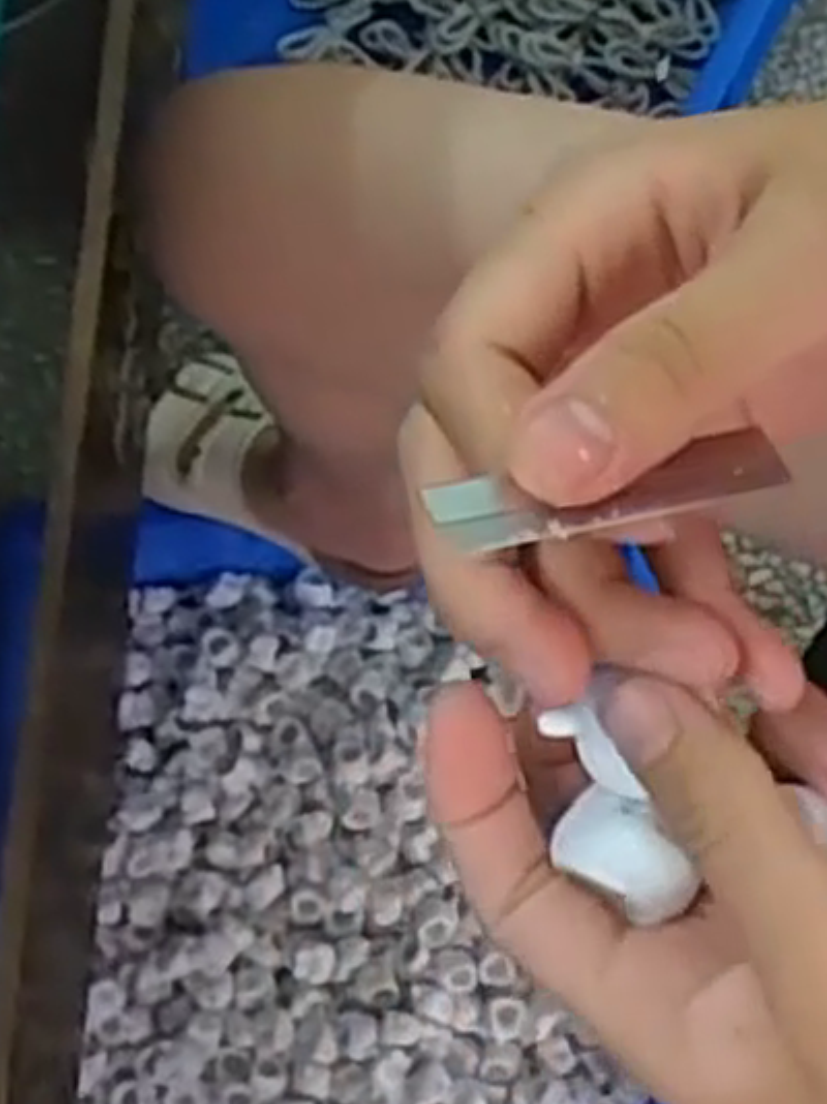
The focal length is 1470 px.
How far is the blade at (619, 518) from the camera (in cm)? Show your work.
Edges: (434, 529), (788, 469)
Actual size ≈ 5.2 cm
Size in pixels = √((788 - 434)² + (529 - 469)²) = 359 px
Distance = focal length × actual size / size in pixels = 1470 × 5.2 / 359 = 21.3 cm
